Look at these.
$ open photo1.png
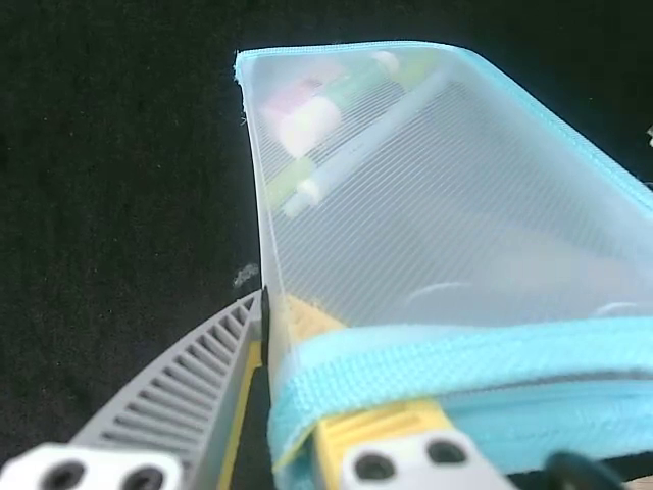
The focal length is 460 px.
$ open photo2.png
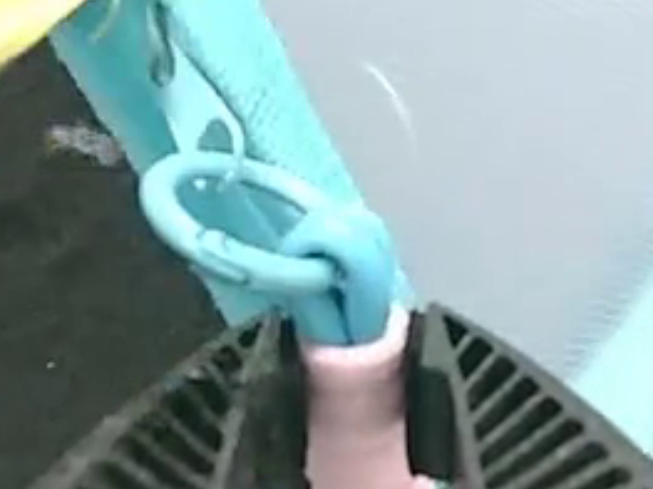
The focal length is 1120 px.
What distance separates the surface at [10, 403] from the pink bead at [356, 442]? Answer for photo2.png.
Approximately 116 millimeters
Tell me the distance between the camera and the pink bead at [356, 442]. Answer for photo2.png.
Approximately 129 millimeters
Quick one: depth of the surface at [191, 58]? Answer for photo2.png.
Approximately 139 millimeters
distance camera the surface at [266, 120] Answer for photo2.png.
Approximately 140 millimeters
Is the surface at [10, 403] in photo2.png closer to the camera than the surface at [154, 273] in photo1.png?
Yes
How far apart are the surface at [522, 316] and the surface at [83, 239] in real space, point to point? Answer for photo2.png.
Approximately 99 millimeters
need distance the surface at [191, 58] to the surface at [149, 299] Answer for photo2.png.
Approximately 103 millimeters
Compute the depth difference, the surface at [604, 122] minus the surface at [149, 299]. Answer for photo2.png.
Approximately -40 millimeters
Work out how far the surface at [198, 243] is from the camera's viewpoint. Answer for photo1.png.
Approximately 290 millimeters
